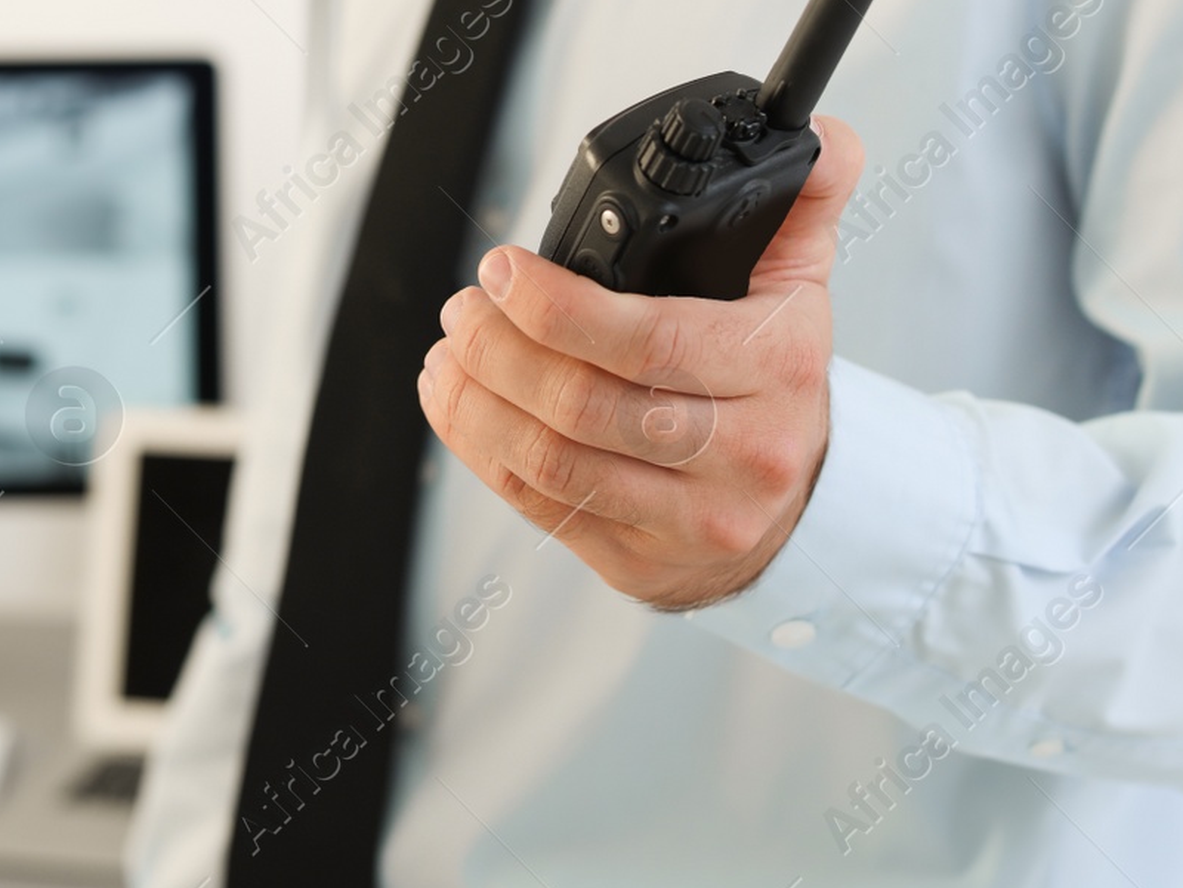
Operator: From where this photo was taken, how far away is the laptop at 121,646? A rough figure will do.
Robot: around 69 inches
Operator: From where this photo was taken, how far away is the point at 951,478? A rough figure will do.
Robot: around 37 inches
Operator: From where this photo was taken, how far away is the point at 151,625? A rough figure will do.
Robot: around 70 inches
